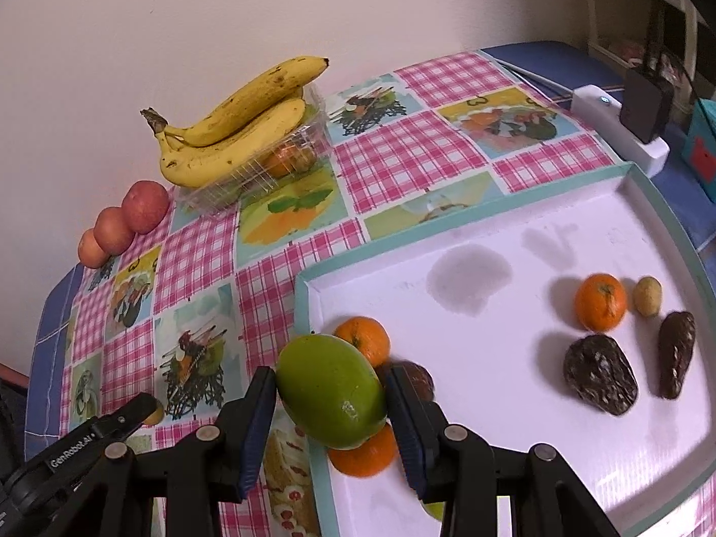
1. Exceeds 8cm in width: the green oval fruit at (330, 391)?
No.
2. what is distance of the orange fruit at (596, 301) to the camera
Approx. 12.7cm.
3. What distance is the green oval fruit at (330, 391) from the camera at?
Approx. 10.7cm.
